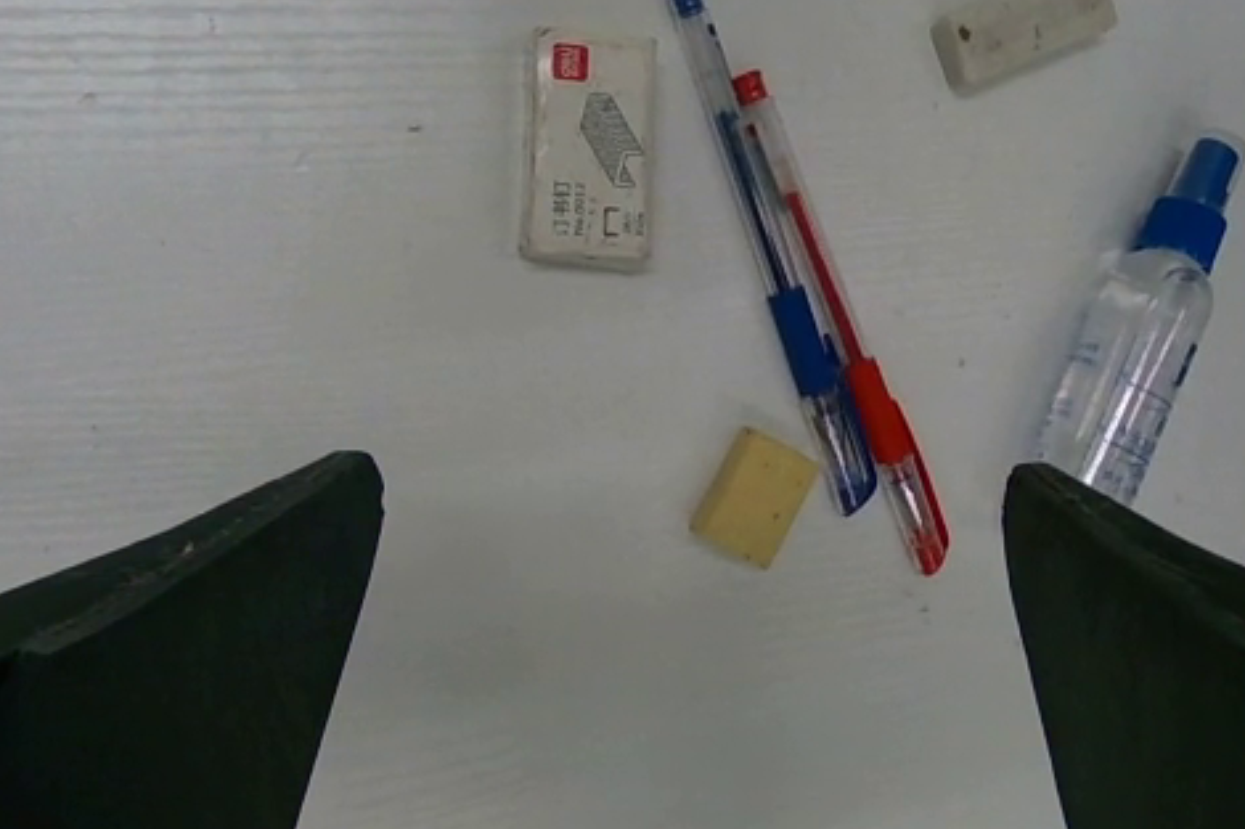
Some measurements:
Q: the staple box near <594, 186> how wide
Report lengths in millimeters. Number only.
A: 31
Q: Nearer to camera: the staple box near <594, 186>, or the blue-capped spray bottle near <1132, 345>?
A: staple box
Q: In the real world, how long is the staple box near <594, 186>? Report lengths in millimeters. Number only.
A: 54
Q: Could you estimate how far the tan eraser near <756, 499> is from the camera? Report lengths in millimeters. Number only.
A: 274
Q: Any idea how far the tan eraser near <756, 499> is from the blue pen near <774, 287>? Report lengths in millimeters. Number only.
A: 57
